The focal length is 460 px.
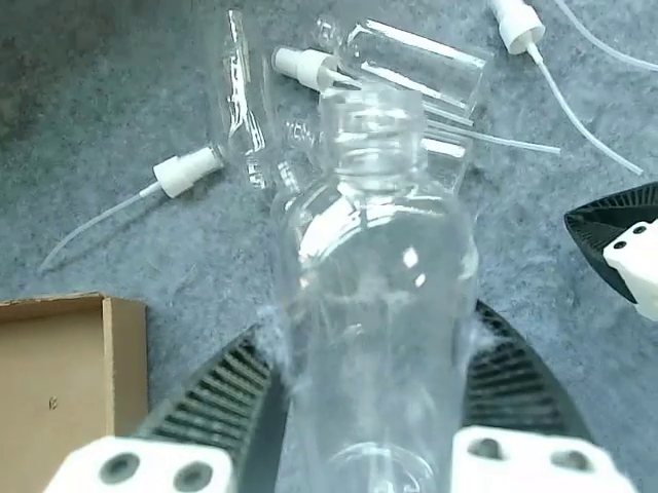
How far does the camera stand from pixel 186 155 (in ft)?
0.993

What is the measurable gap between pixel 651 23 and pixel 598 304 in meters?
0.179

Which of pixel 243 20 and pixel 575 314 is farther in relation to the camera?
pixel 243 20

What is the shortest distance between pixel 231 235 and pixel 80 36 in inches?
7.71

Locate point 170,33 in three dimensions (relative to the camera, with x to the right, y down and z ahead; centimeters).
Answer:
(-11.3, -15.3, 33.5)

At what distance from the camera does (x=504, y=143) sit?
0.947 ft

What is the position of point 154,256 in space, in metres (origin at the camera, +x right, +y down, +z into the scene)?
(-0.116, 0.007, 0.311)

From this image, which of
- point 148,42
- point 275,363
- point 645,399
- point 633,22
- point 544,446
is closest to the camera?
point 544,446

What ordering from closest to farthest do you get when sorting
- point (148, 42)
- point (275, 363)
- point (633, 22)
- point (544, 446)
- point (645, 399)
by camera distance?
point (544, 446), point (275, 363), point (645, 399), point (633, 22), point (148, 42)

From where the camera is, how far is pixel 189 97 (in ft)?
1.069

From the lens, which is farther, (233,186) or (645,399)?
(233,186)

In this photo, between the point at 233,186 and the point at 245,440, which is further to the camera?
the point at 233,186

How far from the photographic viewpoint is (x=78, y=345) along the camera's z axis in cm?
30.7

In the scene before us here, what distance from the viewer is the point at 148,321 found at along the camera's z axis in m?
0.304

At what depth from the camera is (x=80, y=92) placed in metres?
0.339

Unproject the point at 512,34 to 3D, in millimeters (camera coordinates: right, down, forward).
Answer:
(112, -128, 282)

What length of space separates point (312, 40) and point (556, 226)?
0.199 m

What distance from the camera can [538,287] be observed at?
27.2 cm

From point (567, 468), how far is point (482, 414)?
0.017 metres

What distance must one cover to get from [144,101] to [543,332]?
0.990 ft

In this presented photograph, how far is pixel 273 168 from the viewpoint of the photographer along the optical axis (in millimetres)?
308

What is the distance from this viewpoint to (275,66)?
31.3 centimetres

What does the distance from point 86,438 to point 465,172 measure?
11.47 inches
